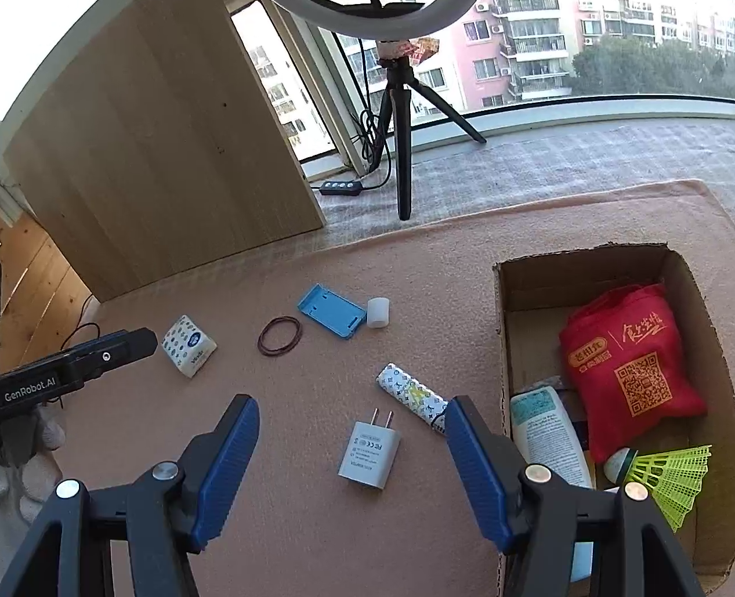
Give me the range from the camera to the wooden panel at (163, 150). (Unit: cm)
40.5 centimeters
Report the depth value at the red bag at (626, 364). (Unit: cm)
19.3 centimeters
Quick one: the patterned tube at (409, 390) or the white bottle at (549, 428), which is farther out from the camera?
The patterned tube
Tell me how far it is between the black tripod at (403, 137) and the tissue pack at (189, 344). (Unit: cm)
35.3 centimeters
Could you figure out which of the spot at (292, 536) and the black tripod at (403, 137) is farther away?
The black tripod at (403, 137)
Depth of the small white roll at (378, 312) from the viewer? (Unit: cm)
34.8 centimeters
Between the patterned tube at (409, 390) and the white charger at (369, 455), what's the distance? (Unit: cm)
6.4 centimeters
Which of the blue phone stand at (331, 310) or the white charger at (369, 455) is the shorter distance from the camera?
The white charger
